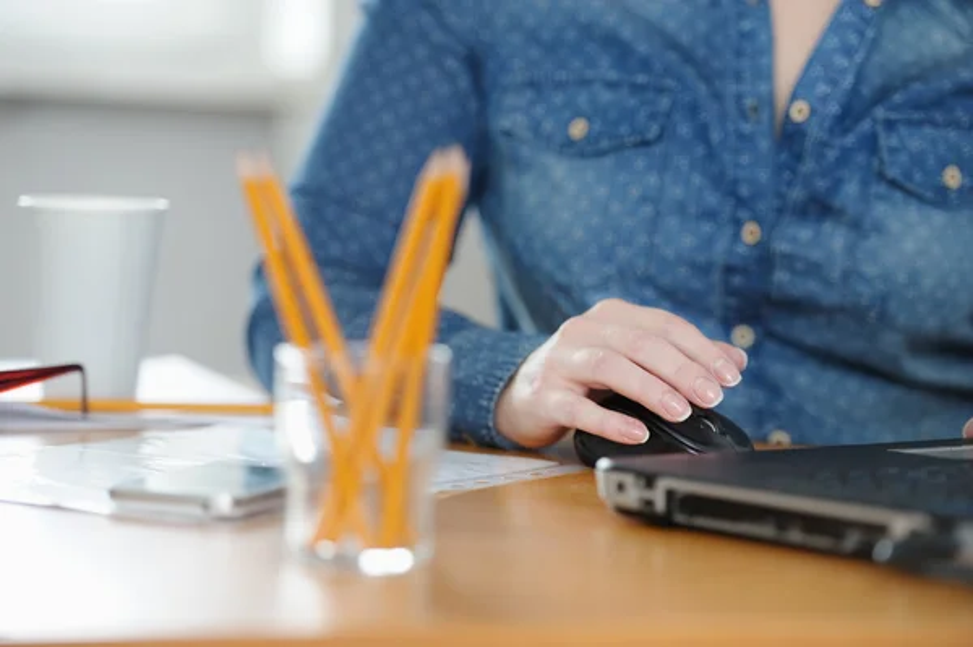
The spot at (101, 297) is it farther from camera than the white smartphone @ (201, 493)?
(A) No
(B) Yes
B
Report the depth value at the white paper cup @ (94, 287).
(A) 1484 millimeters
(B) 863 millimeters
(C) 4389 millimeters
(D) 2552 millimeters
A
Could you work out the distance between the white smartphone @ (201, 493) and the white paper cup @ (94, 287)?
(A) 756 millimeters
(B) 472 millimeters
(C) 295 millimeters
B
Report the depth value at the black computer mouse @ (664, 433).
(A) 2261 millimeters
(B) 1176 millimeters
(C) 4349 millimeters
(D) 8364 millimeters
B
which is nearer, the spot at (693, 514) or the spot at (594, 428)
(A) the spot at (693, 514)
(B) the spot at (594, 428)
A
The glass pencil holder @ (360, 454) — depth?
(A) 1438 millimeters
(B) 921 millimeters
B
